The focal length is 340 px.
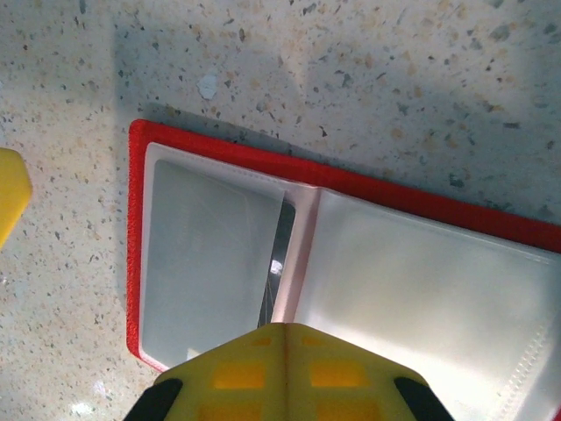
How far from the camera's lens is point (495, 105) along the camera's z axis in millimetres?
82

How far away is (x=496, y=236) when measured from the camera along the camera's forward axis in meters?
0.086

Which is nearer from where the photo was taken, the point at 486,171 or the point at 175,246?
the point at 486,171

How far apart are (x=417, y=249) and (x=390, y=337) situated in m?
0.027

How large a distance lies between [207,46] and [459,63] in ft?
0.247

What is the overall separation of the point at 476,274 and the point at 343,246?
3.4 cm

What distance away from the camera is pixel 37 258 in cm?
18.3

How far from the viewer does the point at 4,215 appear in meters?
0.090

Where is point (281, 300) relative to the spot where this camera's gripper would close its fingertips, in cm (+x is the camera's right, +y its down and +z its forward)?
(-0.1, -0.7, 1.7)

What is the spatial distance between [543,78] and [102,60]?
0.142 meters

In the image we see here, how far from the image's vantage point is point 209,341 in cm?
12.8

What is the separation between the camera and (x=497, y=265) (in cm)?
8.5

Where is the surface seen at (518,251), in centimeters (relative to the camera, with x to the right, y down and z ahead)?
(5.9, 0.9, 8.4)

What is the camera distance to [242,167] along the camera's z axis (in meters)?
0.106

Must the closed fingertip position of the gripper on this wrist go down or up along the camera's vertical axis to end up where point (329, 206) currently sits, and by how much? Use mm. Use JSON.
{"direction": "up", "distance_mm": 37}

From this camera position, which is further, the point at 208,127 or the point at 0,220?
the point at 208,127

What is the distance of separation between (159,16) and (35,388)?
0.240 m

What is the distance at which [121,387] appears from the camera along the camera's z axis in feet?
0.586

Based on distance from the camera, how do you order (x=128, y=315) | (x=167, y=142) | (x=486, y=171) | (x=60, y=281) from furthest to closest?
(x=60, y=281)
(x=128, y=315)
(x=167, y=142)
(x=486, y=171)

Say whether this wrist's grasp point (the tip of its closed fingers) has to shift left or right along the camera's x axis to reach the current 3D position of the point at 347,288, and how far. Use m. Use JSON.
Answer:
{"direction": "right", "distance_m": 0.018}

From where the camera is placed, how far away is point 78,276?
6.73 inches

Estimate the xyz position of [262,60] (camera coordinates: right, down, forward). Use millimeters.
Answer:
(-6, -47, 104)

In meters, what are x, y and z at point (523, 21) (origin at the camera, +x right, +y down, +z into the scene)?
(0.054, -0.043, 0.076)

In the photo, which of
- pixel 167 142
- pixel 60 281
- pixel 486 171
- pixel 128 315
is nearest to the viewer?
pixel 486 171

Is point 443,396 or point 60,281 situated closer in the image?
point 443,396

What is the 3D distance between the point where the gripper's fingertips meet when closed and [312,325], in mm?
16

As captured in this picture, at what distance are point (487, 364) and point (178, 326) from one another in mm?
105
